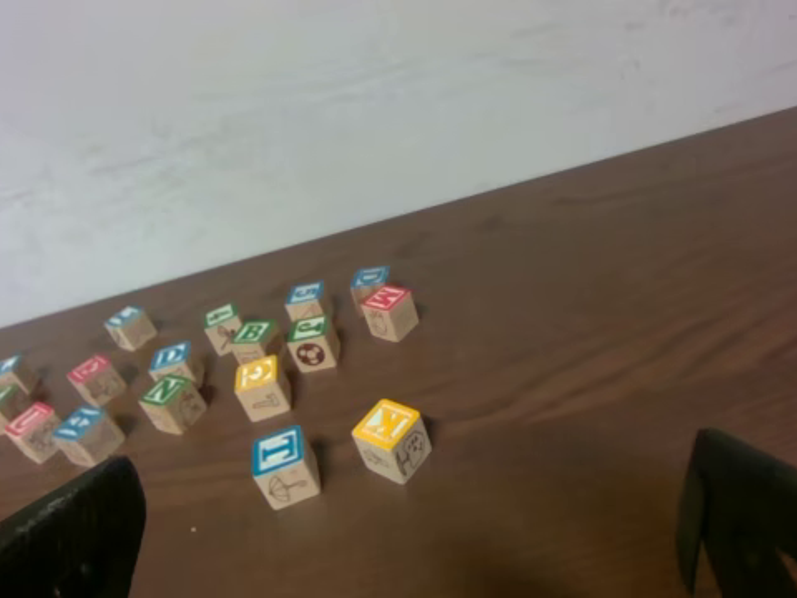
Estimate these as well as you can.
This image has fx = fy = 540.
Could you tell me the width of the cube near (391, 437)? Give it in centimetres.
4.1cm wide.
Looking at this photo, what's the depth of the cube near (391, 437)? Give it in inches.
It's roughly 11.5in from the lens.
